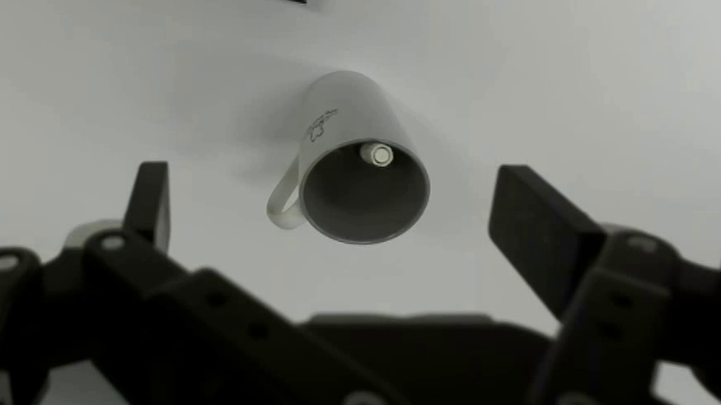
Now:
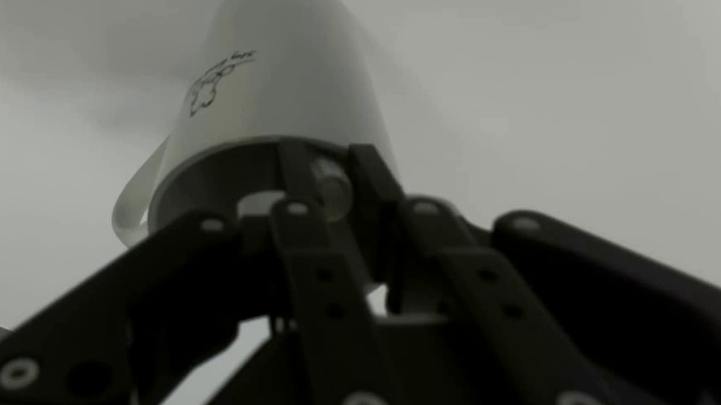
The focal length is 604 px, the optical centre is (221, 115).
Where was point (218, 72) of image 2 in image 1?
[321, 121]
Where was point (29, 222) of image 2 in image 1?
[189, 255]
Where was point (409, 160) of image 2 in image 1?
[434, 174]
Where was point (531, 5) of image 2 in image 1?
[483, 68]
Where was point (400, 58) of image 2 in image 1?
[415, 109]
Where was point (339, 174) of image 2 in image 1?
[389, 151]
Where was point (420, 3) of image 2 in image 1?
[420, 76]
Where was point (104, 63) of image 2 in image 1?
[239, 137]
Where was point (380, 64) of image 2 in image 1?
[404, 115]
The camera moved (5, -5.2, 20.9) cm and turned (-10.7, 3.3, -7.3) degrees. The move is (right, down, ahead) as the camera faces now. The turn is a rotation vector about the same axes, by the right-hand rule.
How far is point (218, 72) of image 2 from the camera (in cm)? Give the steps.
Match in image 1: (321, 121)
Lens distortion: small
Without the rotation = (321, 121) rotated by (10.7, -3.3, 7.3) degrees = (292, 18)
Shift in x = 292 - 218 = 74 px
Pixels from centre = 292 - 221 = 71 px
Depth = (focal length * move right - pixels from centre * move ahead) / shift = (604 * 5 - 71 * 20.9) / 74 = (3020 - 1483.9) / 74 = 1536.1 / 74 = 20.8 cm
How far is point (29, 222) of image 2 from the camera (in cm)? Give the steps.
Match in image 1: (189, 255)
Lens distortion: small
Without the rotation = (189, 255) rotated by (10.7, -3.3, 7.3) degrees = (145, 133)
Shift in x = 145 - 29 = 116 px
Pixels from centre = 145 - 221 = -76 px
Depth = (focal length * move right - pixels from centre * move ahead) / shift = (604 * 5 - (-76) * 20.9) / 116 = (3020 - (-1588.4)) / 116 = 4608.4 / 116 = 39.7 cm
